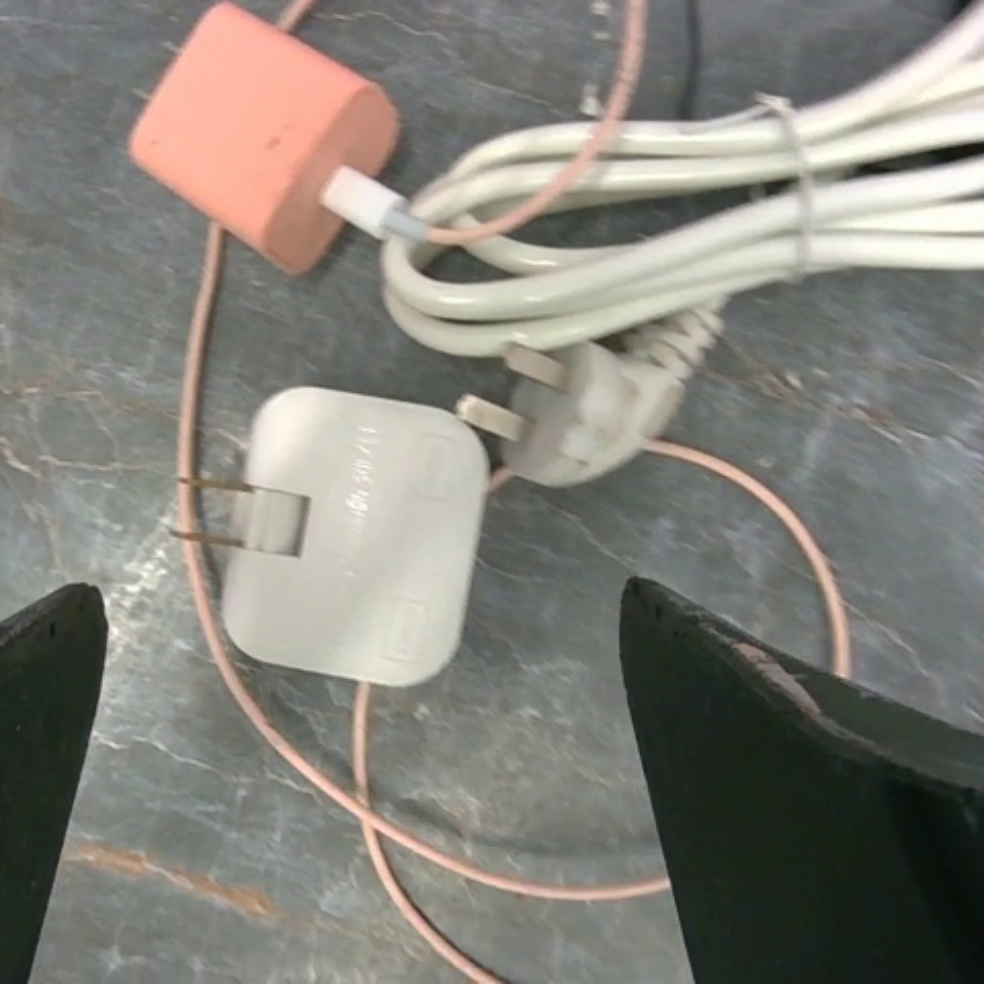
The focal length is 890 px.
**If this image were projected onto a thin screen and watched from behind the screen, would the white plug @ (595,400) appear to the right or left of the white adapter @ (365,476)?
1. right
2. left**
2

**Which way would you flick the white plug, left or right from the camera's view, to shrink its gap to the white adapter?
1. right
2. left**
2

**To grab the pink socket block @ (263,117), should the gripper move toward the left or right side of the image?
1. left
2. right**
1

